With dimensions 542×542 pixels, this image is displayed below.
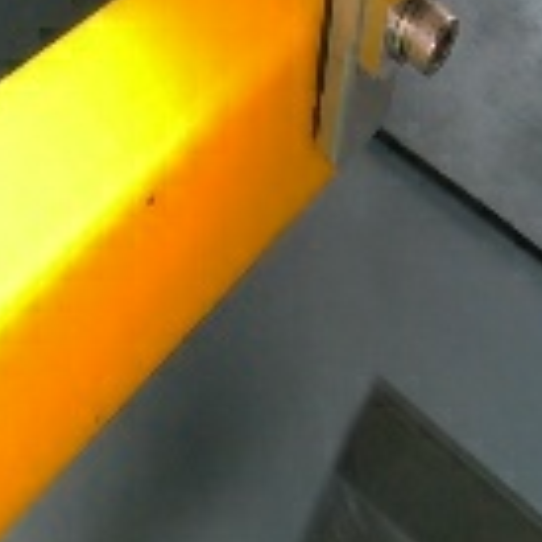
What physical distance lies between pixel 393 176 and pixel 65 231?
295 mm

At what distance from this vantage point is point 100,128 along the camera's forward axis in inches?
4.45

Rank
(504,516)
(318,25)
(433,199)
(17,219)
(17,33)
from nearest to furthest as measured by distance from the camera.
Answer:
1. (17,219)
2. (318,25)
3. (504,516)
4. (17,33)
5. (433,199)

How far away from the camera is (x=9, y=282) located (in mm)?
100

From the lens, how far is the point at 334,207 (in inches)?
14.29

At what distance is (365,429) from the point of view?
292 millimetres

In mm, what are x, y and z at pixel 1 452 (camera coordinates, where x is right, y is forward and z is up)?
(-49, 113, -25)

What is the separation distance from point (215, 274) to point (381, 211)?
0.24m

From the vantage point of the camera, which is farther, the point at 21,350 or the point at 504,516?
the point at 504,516

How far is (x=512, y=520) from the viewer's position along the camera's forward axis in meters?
0.28

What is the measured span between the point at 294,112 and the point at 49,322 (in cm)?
6.3

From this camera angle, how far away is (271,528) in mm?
295

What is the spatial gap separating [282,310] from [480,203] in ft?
0.42

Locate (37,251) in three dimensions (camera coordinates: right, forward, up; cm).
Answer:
(-3.9, 10.3, 0.3)

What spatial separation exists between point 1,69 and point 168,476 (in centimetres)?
18.4

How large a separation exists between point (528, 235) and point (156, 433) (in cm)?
22.2

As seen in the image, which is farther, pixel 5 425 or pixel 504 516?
pixel 504 516

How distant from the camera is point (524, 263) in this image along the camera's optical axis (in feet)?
1.19

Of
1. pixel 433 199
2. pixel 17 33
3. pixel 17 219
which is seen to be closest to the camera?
pixel 17 219

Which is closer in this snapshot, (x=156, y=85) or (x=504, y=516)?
(x=156, y=85)

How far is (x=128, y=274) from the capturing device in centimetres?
11.8

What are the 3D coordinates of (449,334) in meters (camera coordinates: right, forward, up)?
(0.096, 0.341, -0.025)

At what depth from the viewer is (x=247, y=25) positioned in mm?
127
